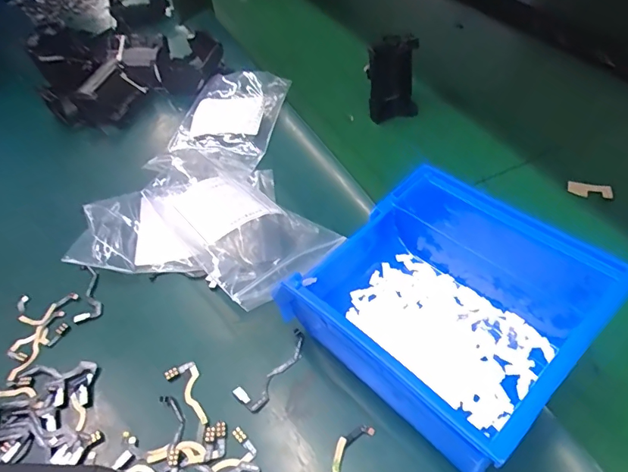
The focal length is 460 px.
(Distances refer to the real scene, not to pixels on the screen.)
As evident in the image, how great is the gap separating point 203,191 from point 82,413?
15.8 cm

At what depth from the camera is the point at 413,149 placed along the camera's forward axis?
1.330 ft

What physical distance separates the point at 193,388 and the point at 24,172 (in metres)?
0.546

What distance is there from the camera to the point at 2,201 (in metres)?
0.702

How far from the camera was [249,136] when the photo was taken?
422 millimetres

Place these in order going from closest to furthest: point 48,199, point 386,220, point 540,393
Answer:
point 540,393 < point 386,220 < point 48,199

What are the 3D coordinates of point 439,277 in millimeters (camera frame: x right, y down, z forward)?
(79, 26, 289)

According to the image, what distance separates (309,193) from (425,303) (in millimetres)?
139

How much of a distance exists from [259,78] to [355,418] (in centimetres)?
35.0

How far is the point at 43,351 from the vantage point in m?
0.302

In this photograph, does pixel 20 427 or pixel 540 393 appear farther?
pixel 20 427

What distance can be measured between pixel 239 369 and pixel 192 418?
0.037 metres

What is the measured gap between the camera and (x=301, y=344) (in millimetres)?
279

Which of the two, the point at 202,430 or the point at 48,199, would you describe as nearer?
the point at 202,430

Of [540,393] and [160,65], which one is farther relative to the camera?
[160,65]

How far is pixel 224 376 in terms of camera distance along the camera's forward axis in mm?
268

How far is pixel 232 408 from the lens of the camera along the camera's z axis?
0.834 ft

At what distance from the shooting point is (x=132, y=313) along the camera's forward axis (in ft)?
1.054

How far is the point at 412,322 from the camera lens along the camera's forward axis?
10.68 inches

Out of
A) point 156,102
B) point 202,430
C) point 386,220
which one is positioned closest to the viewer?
point 202,430

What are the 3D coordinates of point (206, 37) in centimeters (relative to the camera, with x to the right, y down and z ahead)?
(-12.1, -22.4, 51.9)

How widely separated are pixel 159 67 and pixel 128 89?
4.5 cm

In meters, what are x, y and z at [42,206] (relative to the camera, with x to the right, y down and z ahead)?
(-0.428, -0.047, 0.726)
